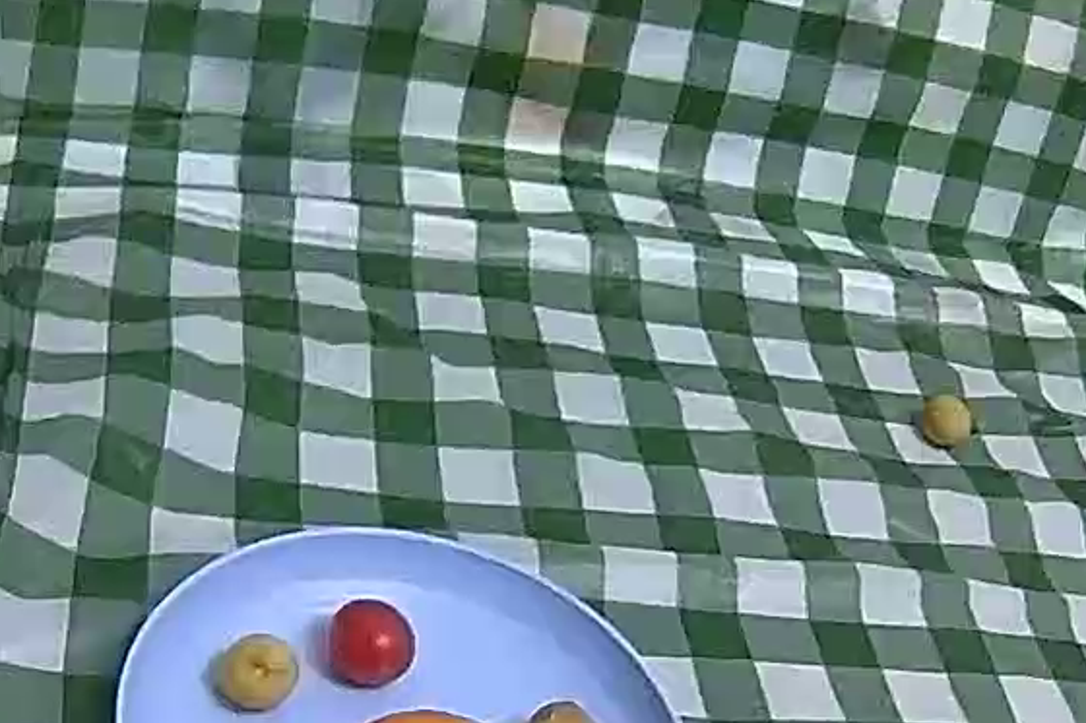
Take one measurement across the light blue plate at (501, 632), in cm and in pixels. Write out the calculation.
True size: about 19.5 cm
Edge pixels: (117, 708), (669, 705)
Size in the image = sqrt((669 - 117)^2 + (708 - 705)^2) = 552 px
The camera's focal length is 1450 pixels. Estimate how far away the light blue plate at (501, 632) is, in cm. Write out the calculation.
Depth = focal length * true size / size in the image = 1450 * 19.5 / 552 = 51.2 cm
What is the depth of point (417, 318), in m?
0.69
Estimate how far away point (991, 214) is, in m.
0.85
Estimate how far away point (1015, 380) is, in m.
0.77
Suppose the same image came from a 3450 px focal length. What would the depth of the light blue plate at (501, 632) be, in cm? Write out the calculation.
Depth = focal length * true size / size in the image = 3450 * 19.5 / 552 = 121.9 cm
